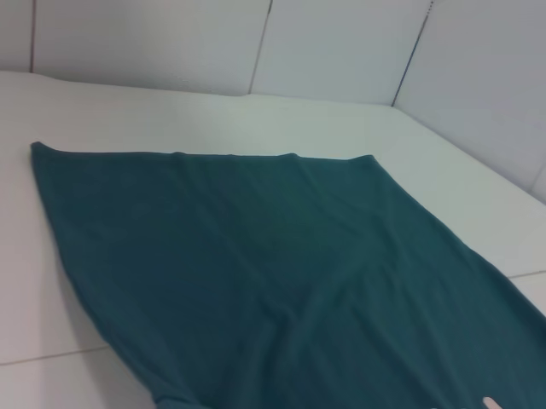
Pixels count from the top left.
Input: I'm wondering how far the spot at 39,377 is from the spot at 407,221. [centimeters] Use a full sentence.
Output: As the crow flies, the spot at 407,221 to the spot at 39,377 is 50.8 centimeters.
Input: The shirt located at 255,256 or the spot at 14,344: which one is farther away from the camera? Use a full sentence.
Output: Depth comparison of the shirt located at 255,256 and the spot at 14,344: the farther is the shirt located at 255,256.
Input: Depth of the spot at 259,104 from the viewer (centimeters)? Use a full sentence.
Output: The spot at 259,104 has a depth from the camera of 100.5 centimeters.
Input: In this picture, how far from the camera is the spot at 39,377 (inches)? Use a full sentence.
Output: The estimated depth of the spot at 39,377 from the camera is 14.7 inches.
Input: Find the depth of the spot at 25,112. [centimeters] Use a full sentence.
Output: The estimated depth of the spot at 25,112 from the camera is 71.8 centimeters.
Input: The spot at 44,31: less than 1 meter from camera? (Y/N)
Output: Y
